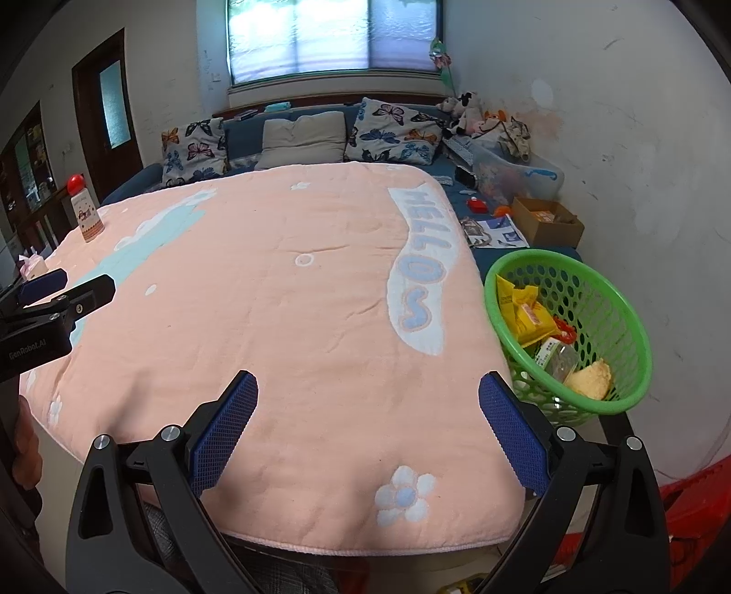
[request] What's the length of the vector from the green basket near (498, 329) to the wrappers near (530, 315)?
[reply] 7.8 centimeters
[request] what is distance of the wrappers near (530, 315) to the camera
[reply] 30.1 centimeters
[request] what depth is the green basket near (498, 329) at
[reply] 26.1 centimeters
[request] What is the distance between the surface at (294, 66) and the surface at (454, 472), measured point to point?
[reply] 300.5 centimeters
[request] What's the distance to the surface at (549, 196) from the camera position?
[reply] 101.1 centimeters
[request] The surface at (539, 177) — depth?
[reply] 91.9 centimeters
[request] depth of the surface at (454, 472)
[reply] 16.6 centimeters
